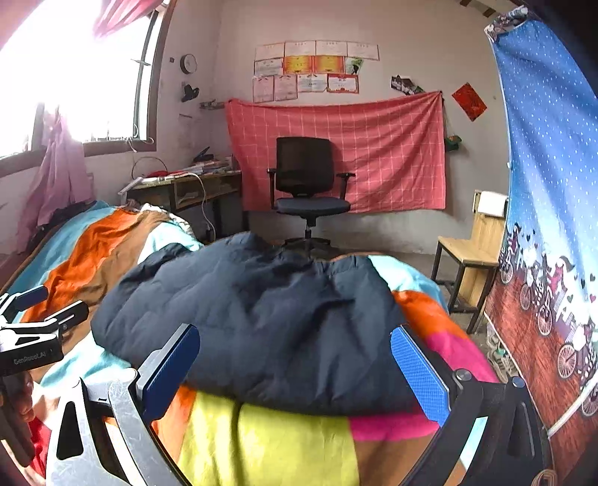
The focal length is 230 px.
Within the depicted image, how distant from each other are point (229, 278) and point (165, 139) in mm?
1509

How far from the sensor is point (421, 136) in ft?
4.990

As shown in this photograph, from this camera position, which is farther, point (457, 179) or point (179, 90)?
point (457, 179)

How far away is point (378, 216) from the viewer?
1879 mm

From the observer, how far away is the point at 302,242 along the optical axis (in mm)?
1708

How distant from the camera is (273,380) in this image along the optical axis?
0.734 feet

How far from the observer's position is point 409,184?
1.710 m

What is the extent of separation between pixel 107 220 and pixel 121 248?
0.771 ft

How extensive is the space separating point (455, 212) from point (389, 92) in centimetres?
121.6

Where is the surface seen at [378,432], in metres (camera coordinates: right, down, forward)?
(0.105, 0.220, 0.216)

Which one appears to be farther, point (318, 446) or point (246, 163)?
point (246, 163)

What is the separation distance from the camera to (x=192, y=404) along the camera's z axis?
0.846 feet

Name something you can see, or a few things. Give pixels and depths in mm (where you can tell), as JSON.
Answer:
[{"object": "blue patterned curtain", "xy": [549, 187]}, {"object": "wooden chair", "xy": [471, 254], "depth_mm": 846}]

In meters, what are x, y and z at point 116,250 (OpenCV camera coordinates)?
(-0.629, -0.032, 0.620)

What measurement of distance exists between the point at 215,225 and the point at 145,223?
139.4cm

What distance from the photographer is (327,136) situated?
1.660 m

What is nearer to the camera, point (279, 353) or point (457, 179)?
point (279, 353)

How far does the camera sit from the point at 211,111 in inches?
65.87
